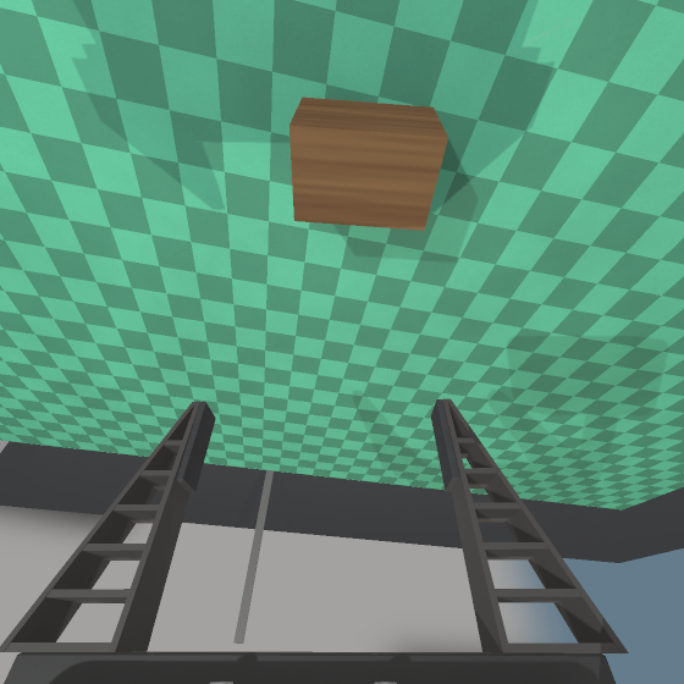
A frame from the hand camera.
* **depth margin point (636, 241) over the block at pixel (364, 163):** 5.2 centimeters
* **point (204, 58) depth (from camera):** 12.0 centimeters
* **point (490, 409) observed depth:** 28.0 centimeters
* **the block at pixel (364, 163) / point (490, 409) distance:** 23.3 centimeters
